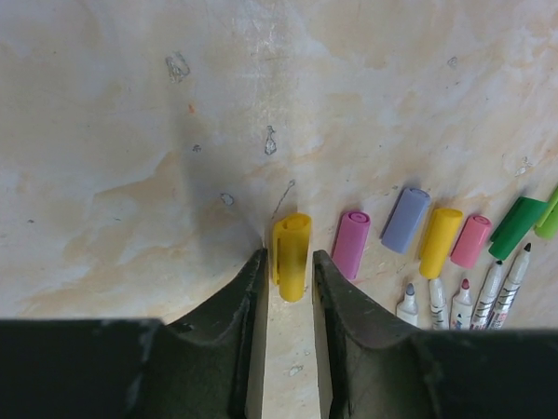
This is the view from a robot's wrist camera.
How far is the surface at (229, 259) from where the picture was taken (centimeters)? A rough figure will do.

15

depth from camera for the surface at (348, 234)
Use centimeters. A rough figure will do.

16

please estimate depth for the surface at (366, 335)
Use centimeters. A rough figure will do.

7

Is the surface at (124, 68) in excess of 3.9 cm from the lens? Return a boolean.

true

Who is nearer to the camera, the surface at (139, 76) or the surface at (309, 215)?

surface at (139, 76)

